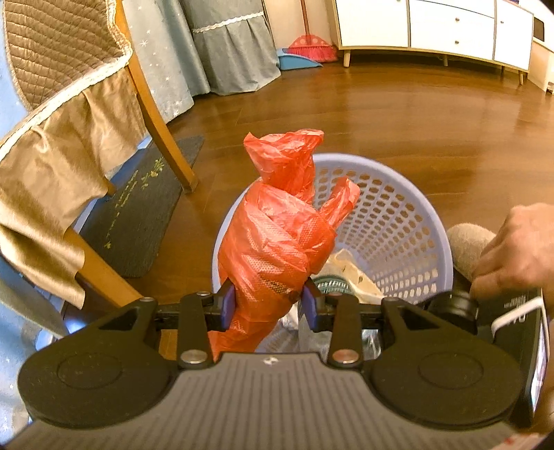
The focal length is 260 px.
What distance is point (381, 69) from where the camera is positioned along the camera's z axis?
3.671ft

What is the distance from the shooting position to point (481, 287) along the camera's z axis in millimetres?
140

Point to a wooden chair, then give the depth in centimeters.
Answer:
(155, 114), 51.7 centimeters

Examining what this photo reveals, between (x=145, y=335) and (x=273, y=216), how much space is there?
0.089 m

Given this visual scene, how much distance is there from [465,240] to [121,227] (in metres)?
0.848

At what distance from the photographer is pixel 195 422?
3.9cm

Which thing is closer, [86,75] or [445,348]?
[445,348]

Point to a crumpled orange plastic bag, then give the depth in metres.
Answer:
[280, 228], 0.137 metres

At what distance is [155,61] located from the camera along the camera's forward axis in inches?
34.83

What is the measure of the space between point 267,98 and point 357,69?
0.540 metres

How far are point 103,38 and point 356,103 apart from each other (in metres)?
0.864

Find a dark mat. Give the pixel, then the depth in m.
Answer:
[138, 207], 0.718 m

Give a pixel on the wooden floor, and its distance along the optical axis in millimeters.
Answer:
(432, 114), 764 millimeters

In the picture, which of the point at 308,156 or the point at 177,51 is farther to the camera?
the point at 177,51

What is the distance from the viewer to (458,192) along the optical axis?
1.722 feet

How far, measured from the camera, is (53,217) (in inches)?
10.15

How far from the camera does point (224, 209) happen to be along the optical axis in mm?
636

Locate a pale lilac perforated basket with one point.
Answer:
(398, 215)

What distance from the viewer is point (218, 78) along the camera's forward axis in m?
1.117

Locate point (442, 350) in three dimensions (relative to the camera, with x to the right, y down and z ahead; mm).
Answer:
(48, 36, 55)

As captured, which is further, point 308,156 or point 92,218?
point 92,218

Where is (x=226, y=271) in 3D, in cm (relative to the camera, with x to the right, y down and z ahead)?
(-2.6, 2.8, 14.9)
